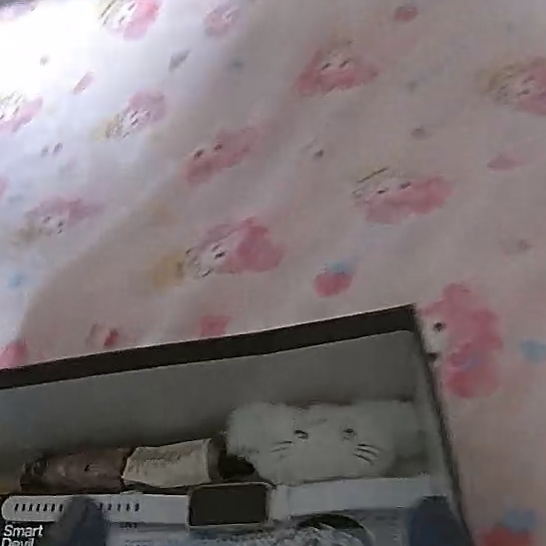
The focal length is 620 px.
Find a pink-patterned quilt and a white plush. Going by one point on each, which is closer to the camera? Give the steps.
Pink-patterned quilt: pixel (464, 164), depth ~ 50.6 cm
White plush: pixel (324, 438), depth ~ 29.8 cm
Compare the depths: 29.8 < 50.6
Closer: white plush
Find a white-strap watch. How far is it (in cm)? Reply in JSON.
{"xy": [230, 505], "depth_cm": 30.3}
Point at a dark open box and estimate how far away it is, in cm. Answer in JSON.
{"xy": [155, 363], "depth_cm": 30.6}
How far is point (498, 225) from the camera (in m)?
0.449
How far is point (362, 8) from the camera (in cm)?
63.4
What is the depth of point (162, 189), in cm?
56.5
